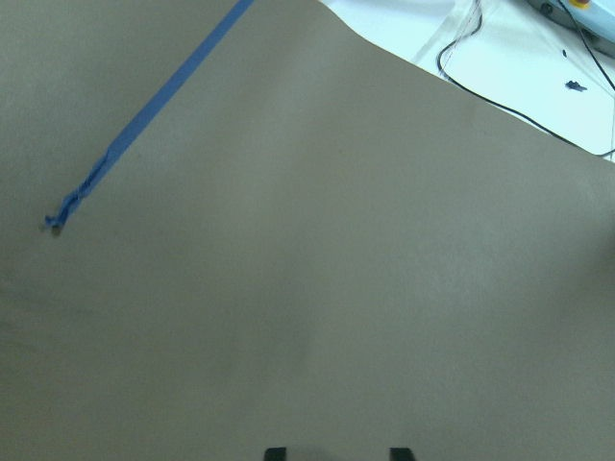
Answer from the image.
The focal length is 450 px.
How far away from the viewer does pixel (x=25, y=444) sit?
Approximately 19.7 centimeters.
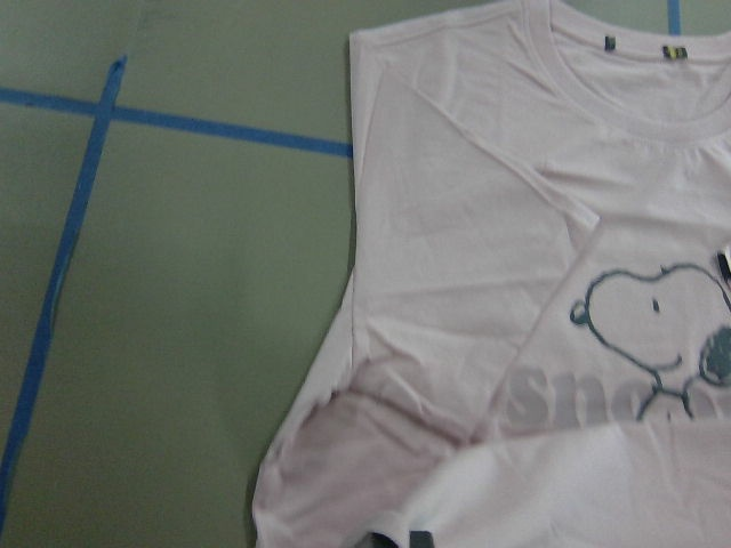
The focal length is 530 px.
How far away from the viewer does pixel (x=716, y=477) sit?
Approximately 33.1 centimeters.
